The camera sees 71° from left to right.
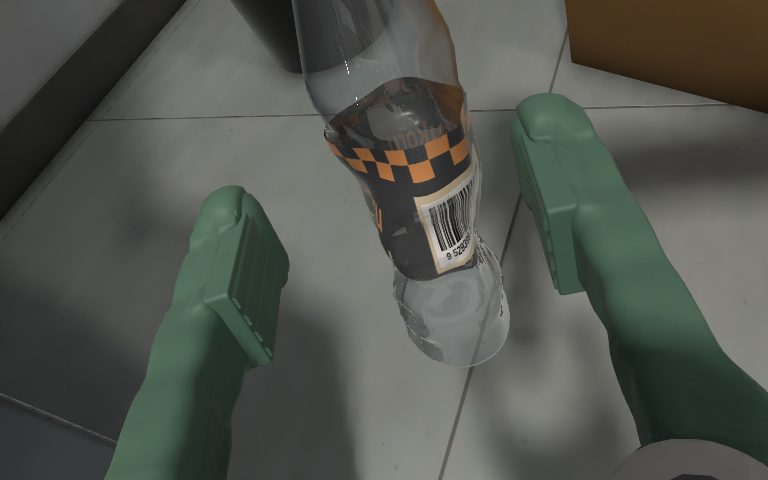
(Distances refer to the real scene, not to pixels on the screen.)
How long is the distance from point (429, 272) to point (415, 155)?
1.47 inches

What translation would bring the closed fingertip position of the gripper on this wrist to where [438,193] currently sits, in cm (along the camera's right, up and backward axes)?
(1.3, 0.1, -0.6)

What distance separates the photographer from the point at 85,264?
0.759 m

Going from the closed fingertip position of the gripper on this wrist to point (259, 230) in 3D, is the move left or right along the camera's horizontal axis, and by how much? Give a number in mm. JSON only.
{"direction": "left", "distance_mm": 32}

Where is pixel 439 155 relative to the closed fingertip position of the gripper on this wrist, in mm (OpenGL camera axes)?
(13, 11, -3)

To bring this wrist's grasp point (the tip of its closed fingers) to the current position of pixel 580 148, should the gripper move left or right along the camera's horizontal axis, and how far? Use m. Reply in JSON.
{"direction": "right", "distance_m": 0.038}

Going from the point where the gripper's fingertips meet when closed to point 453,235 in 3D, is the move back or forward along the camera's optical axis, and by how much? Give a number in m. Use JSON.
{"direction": "forward", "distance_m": 0.019}

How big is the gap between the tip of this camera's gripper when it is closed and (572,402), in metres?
0.352

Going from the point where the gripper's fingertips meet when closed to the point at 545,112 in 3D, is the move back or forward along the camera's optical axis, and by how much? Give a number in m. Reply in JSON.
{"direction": "back", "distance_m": 0.022}

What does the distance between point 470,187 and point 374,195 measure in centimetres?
2.7

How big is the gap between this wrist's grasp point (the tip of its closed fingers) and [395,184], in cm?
1.0

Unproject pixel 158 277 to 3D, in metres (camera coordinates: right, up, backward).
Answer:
(-0.287, -0.048, -0.687)

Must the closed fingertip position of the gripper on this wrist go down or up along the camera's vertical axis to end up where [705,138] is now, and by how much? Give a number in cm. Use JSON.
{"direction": "up", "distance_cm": 8.7}

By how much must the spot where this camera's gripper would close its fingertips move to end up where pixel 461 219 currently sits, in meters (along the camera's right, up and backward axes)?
(0.020, -0.005, -0.018)

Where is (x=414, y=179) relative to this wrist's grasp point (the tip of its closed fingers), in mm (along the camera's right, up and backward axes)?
(6, 5, -5)

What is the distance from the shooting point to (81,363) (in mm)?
645

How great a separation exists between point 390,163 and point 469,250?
0.122 ft

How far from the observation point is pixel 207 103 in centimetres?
90.5

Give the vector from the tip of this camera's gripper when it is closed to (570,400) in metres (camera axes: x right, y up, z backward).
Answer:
(0.145, -0.137, -0.290)

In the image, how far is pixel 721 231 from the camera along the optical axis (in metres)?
0.463
